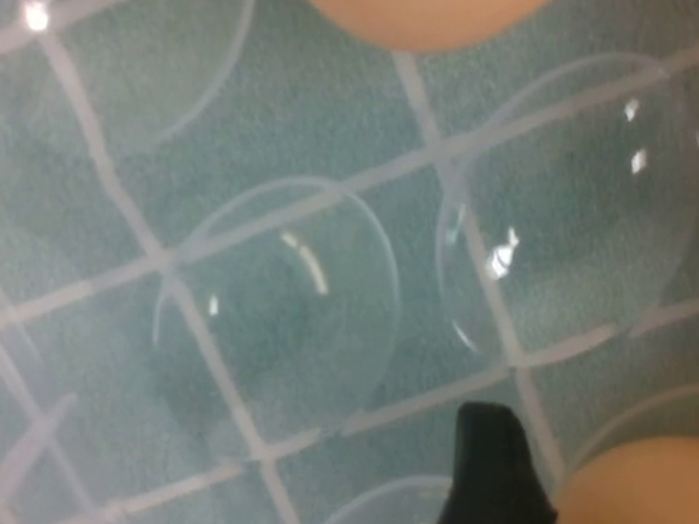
Query: I want to know how far the spot at pixel [461, 181] is from the camera. In cm, please. Roughly is fine. Answer in a sentence.
Result: From the lens, the spot at pixel [461, 181] is about 13 cm away.
Query: Estimate the camera's range to the spot at pixel [638, 28]. In cm, please. Roughly is fine. Answer in a sentence.
Result: The scene depth at the spot at pixel [638, 28] is 13 cm.
Query: how far is it the spot at pixel [156, 34] to the spot at pixel [461, 181]
In cm, please. Roughly is fine. Answer in a sentence.
Result: In the real scene, the spot at pixel [156, 34] and the spot at pixel [461, 181] are separated by 5 cm, point to point.
Query: I want to know how far the spot at pixel [156, 34] is from the camera. In cm, please. Roughly is fine. Answer in a sentence.
Result: The scene depth at the spot at pixel [156, 34] is 13 cm.
Query: Calculate the distance from the spot at pixel [638, 28] to the spot at pixel [33, 462]. In cm, please. Roughly is fine. Reply in plain English.
Result: Straight-line distance, the spot at pixel [638, 28] to the spot at pixel [33, 462]: 12 cm.
Query: How far does the spot at pixel [30, 455] sit from the spot at pixel [43, 189]? In cm, please. Roughly is fine. Answer in a sentence.
Result: The spot at pixel [43, 189] and the spot at pixel [30, 455] sit about 5 cm from each other.
Query: How far is the spot at pixel [43, 189] from where the picture was taken? In cm, please. Roughly is fine. Answer in a sentence.
Result: The range from the camera to the spot at pixel [43, 189] is 14 cm.
Query: What's the z-distance of the spot at pixel [30, 455] from the camera? In cm, please. Roughly is fine. Answer in a sentence.
Result: The distance from the camera to the spot at pixel [30, 455] comes out to 15 cm.
